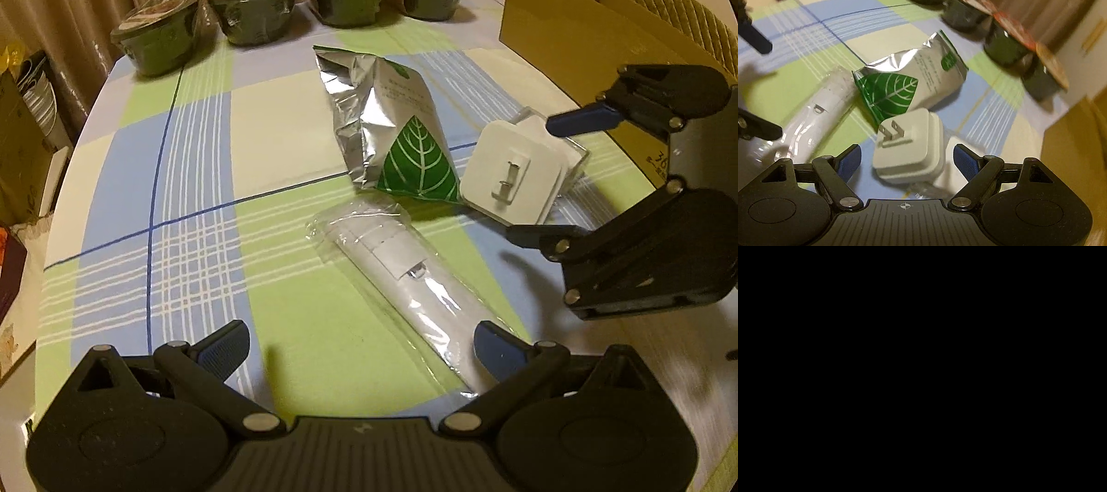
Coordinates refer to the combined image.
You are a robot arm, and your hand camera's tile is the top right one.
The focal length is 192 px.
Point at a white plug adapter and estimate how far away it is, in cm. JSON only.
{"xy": [910, 149], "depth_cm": 12.5}
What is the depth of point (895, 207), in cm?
5.5
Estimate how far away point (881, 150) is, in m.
0.12
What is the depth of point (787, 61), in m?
0.18
